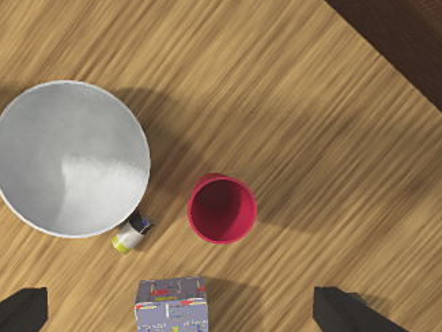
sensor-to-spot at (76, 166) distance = 17 inches.
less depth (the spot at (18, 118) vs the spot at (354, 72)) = The spot at (18, 118).
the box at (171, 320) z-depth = 16 inches.
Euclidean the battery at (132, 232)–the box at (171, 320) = 4 inches.
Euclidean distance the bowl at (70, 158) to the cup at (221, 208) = 8 inches.
